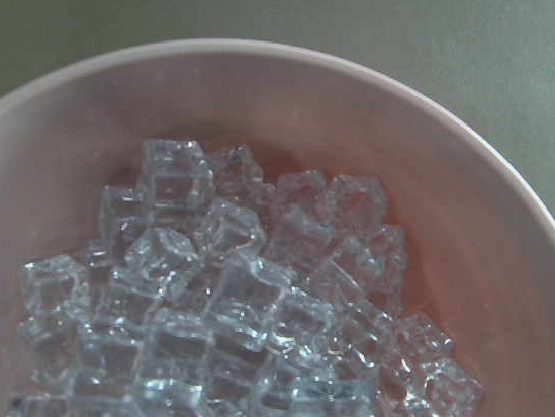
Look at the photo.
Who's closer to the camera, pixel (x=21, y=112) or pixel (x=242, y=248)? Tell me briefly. Comparing pixel (x=21, y=112) with pixel (x=242, y=248), the nearer to the camera is pixel (x=21, y=112).
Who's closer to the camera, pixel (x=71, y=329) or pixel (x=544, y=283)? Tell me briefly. Comparing pixel (x=71, y=329) with pixel (x=544, y=283), the nearer to the camera is pixel (x=544, y=283).
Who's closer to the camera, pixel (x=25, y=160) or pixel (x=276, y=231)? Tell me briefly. Comparing pixel (x=25, y=160) with pixel (x=276, y=231), the nearer to the camera is pixel (x=25, y=160).
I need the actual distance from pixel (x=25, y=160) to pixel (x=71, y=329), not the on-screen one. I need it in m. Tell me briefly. Measured in 3D, the distance from pixel (x=25, y=160) to pixel (x=71, y=329) is 0.067 metres.
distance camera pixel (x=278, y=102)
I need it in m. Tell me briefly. The camera sees pixel (x=278, y=102) at a depth of 0.138 metres.
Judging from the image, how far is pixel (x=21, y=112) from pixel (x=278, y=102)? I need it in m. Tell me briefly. Measured in 3D, the distance from pixel (x=21, y=112) to pixel (x=278, y=102) is 0.068 metres.
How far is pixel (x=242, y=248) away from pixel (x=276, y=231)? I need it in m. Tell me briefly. In the real scene, pixel (x=242, y=248) and pixel (x=276, y=231) are separated by 0.014 metres, point to point.
